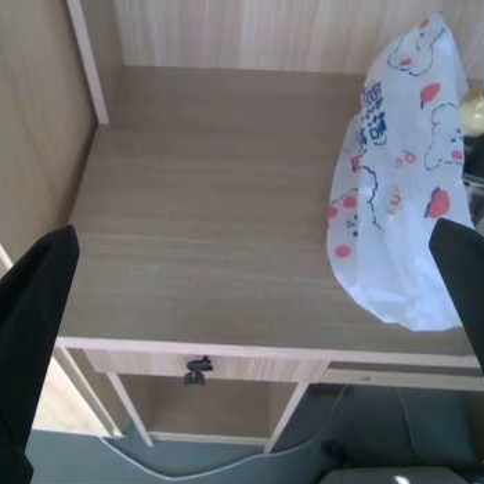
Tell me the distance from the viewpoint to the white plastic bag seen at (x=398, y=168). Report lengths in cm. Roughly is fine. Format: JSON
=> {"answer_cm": 46}
